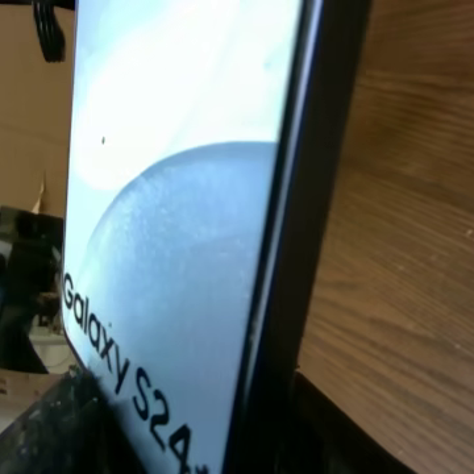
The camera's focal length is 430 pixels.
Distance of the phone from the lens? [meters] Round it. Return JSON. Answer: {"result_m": 0.06}
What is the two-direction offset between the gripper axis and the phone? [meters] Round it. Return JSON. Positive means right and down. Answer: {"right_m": 0.00, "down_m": -0.07}
